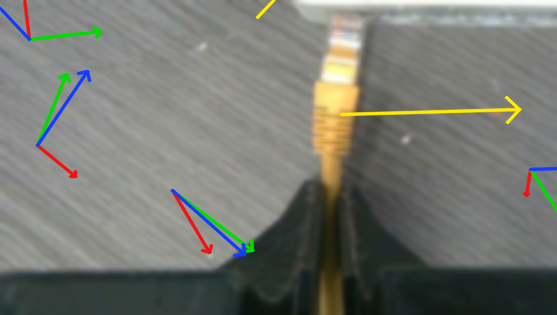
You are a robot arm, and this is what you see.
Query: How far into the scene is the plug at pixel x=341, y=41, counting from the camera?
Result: The plug at pixel x=341, y=41 sits about 13.4 centimetres away.
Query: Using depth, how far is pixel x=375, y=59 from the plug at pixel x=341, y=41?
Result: I'd say 1.9 centimetres.
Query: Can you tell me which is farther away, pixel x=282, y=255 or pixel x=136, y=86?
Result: I'd go with pixel x=136, y=86.
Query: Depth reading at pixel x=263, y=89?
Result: It's about 15.8 centimetres away.
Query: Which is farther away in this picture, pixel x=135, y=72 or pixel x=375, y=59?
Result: I think pixel x=135, y=72.
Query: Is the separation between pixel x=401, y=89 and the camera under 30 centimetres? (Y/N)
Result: Y.
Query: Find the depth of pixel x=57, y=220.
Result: Depth: 17.8 centimetres.
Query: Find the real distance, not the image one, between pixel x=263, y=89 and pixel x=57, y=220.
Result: They're about 9.0 centimetres apart.
